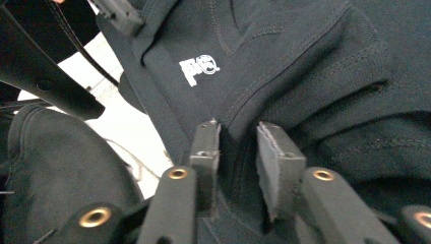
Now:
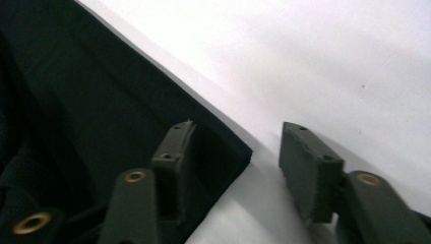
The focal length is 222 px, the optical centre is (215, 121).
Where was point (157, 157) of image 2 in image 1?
on the gripper
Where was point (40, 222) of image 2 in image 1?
on the gripper
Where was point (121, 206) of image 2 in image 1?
on the gripper
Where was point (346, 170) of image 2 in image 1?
on the gripper
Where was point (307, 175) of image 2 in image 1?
on the gripper
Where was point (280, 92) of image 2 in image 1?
out of view
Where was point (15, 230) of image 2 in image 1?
on the gripper
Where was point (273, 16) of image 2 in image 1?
out of view
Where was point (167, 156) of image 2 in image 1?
on the gripper
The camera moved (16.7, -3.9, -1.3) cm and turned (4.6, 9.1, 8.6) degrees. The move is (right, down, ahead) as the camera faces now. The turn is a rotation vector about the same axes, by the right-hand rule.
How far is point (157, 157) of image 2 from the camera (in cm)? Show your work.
Same point in image 1: it moves with the camera, so can't triangulate
Depth by eye ~ 7.0 cm
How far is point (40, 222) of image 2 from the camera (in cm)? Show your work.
Same point in image 1: it moves with the camera, so can't triangulate
Depth by eye ~ 5.1 cm
